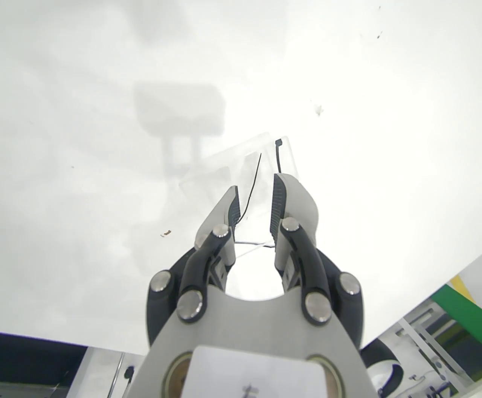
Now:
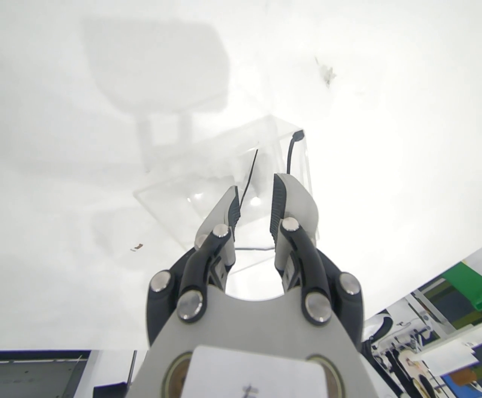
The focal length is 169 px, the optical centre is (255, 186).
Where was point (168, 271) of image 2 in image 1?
on the gripper
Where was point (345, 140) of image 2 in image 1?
[333, 155]
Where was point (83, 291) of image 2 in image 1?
[111, 273]
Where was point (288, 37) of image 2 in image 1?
[291, 86]
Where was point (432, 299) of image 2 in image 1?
[445, 346]
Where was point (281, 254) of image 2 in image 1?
on the gripper
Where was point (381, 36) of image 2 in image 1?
[352, 88]
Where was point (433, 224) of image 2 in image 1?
[418, 236]
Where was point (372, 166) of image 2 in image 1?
[356, 177]
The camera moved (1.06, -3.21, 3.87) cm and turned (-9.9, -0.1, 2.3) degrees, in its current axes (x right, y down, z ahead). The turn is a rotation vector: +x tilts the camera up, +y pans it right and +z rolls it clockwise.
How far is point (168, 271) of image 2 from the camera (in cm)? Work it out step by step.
Match in image 1: it moves with the camera, so can't triangulate
Depth by eye ~ 7.4 cm
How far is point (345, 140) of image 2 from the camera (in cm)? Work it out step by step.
Match in image 1: (333, 155)
Lens distortion: small
Without the rotation = (333, 155) rotated by (9.9, 0.1, -2.3) degrees = (335, 120)
Parallax in y = 120 - 140 = -20 px
Pixels from centre = 120 - 186 = -66 px
Depth = (focal length * move down - pixels from centre * move ahead) / parallax = (169 * (-3.21) - (-66) * 3.87) / (-20) = (-542.49 - (-255.42)) / (-20) = -287.07 / (-20) = 14.4 cm
